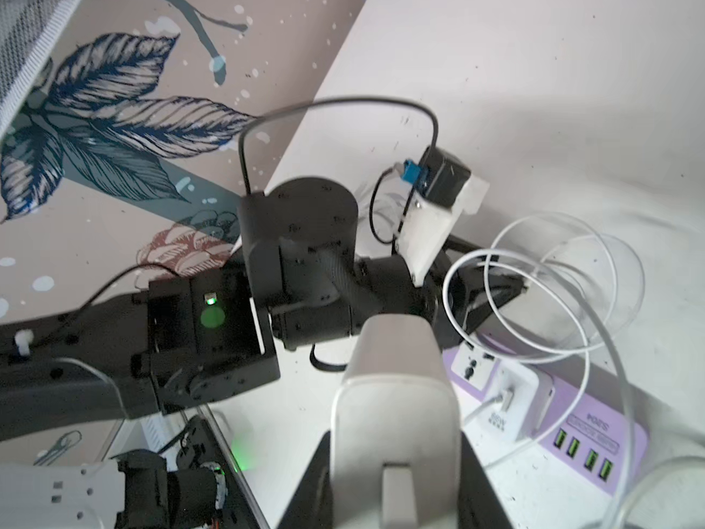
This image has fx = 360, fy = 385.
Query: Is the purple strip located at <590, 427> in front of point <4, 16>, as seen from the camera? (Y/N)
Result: Y.
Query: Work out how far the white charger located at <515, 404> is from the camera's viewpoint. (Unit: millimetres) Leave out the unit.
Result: 240
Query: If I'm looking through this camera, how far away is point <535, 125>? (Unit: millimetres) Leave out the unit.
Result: 362
